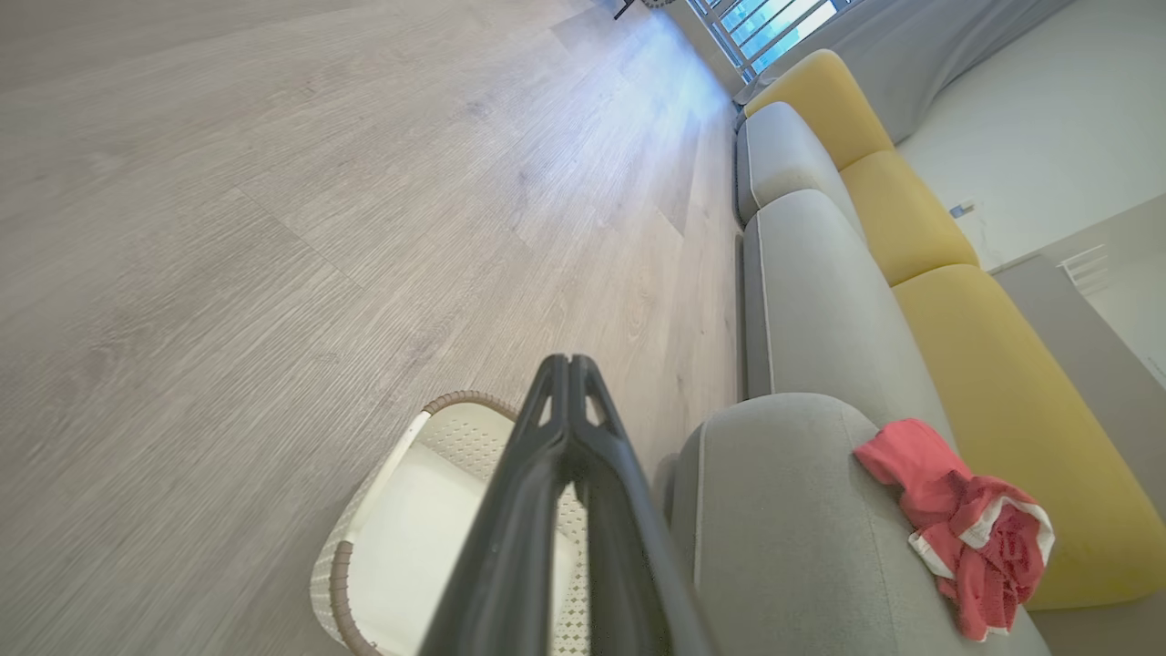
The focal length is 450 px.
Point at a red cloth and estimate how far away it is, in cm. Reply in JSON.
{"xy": [981, 540], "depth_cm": 47.4}
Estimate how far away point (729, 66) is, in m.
3.236
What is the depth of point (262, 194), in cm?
53.8
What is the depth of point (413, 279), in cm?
63.5
